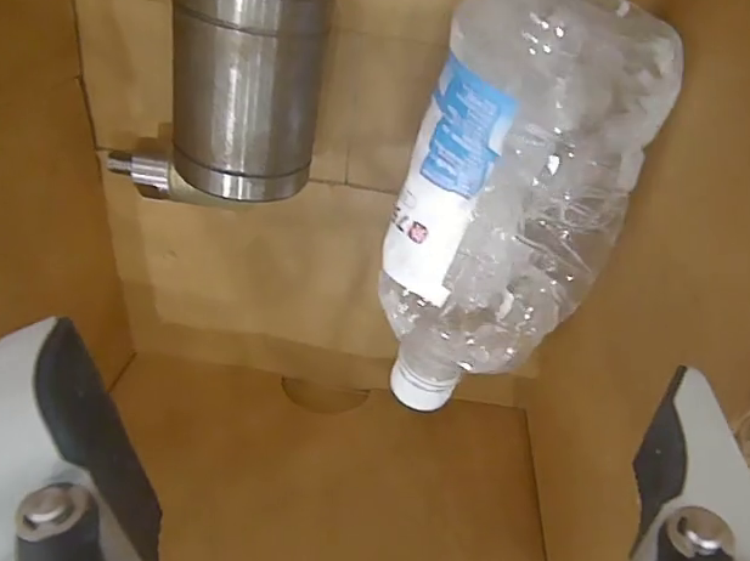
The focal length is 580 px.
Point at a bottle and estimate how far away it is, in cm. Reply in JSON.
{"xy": [558, 85], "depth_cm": 18.5}
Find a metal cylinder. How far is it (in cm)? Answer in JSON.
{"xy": [249, 23], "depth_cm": 17.2}
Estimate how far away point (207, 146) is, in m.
0.20
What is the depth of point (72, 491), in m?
0.08
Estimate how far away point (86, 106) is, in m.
0.24
